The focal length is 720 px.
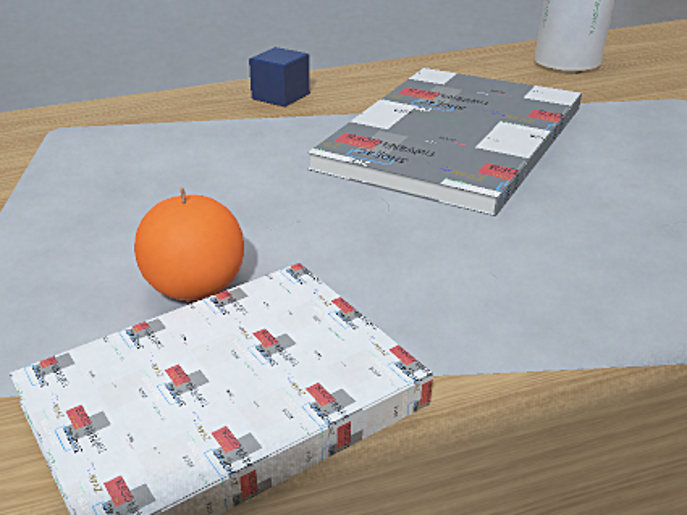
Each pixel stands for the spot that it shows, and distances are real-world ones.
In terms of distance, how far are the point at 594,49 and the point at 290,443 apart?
0.634 m

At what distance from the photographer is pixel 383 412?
0.364 meters

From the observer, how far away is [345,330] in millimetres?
403

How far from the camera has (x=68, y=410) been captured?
34.6cm

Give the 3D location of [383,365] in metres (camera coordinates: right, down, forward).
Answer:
(0.021, 0.057, 0.379)

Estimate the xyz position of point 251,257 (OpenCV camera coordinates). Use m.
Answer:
(-0.065, 0.000, 0.504)

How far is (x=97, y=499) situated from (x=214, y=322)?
13.0 cm

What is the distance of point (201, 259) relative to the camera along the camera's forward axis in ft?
1.390

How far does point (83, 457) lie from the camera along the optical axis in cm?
32.1

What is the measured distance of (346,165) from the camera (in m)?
0.601

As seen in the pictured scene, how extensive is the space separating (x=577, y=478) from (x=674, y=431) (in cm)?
6.4

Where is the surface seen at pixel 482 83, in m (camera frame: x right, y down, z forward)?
(0.140, -0.177, 0.749)

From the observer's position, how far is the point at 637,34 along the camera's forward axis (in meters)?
0.939

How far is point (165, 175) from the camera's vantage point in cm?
61.2

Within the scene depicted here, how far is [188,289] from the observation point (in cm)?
43.3
